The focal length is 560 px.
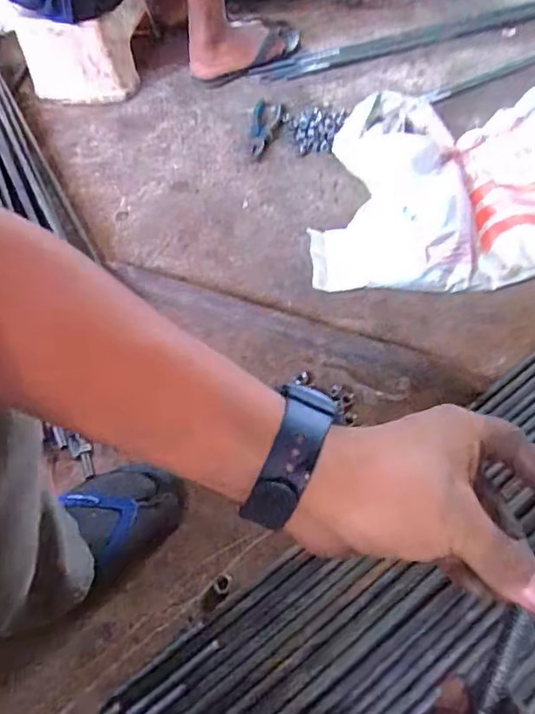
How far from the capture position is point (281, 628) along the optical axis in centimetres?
61.0

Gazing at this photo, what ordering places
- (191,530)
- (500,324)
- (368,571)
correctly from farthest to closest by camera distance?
(500,324) → (191,530) → (368,571)

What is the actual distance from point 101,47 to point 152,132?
0.175 metres

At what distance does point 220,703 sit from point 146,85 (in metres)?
1.090

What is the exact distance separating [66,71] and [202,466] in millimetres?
1104

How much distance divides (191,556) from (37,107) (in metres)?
0.986

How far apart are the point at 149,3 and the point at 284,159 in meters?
0.497

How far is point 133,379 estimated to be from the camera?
244 millimetres

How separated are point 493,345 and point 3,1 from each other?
1.447 metres

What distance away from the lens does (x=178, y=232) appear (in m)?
0.939

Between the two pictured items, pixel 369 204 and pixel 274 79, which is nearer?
pixel 369 204

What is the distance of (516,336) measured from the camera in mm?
762

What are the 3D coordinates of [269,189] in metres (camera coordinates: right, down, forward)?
(0.004, -0.294, 0.956)

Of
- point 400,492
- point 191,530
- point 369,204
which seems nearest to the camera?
point 400,492

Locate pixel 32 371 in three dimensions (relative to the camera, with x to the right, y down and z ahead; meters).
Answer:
(-0.099, 0.005, 0.249)

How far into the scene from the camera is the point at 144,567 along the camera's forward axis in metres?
0.675

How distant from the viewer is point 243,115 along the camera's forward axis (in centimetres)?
106.3

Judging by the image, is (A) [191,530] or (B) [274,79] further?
(B) [274,79]

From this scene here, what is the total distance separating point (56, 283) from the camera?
0.240 m

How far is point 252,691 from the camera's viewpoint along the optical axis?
58.6 centimetres

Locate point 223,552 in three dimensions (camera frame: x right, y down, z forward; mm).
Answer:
(-48, 218, 664)

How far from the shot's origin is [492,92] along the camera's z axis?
104.0 centimetres

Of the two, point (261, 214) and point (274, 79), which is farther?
point (274, 79)
